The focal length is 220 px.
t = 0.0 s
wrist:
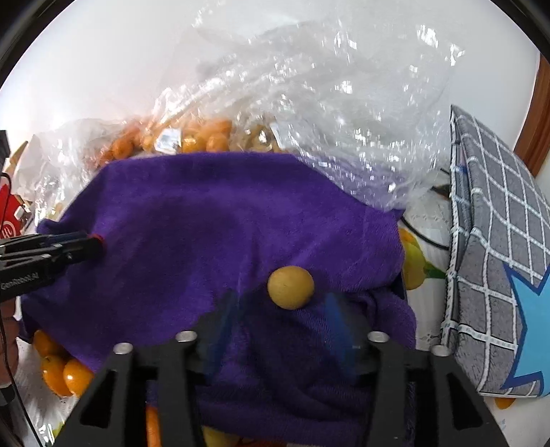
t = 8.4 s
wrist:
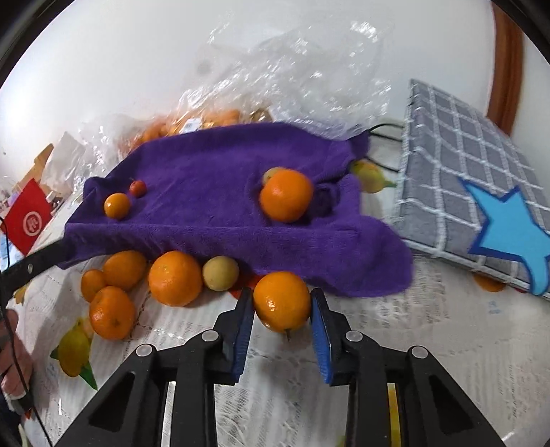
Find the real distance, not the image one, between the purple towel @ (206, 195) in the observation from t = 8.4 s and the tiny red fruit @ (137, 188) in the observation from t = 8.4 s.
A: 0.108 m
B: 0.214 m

A

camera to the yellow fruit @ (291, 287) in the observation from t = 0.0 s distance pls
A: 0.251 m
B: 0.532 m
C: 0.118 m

C

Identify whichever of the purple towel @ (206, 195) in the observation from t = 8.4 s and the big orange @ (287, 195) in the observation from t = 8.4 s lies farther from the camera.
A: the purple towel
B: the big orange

A

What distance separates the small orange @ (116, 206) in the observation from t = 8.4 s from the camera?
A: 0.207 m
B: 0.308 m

A

